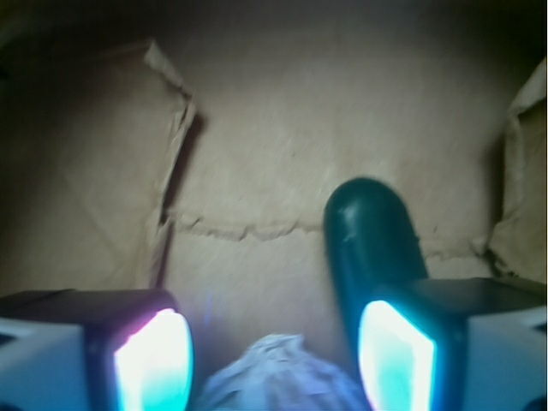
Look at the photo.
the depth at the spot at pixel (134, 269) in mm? 87 mm
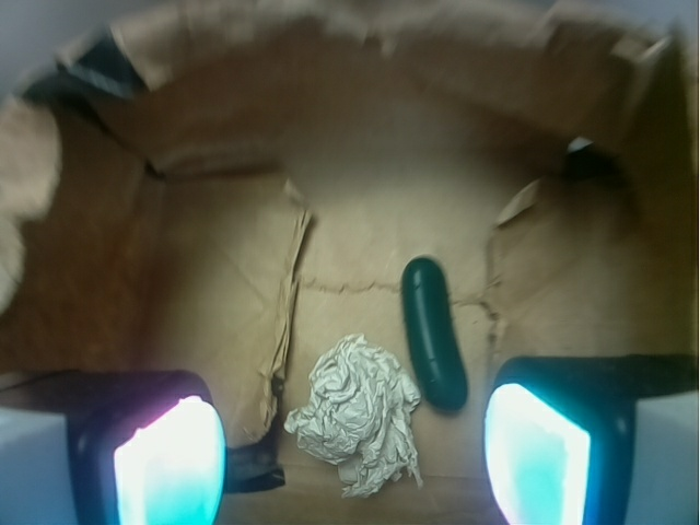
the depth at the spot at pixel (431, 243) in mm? 193 mm
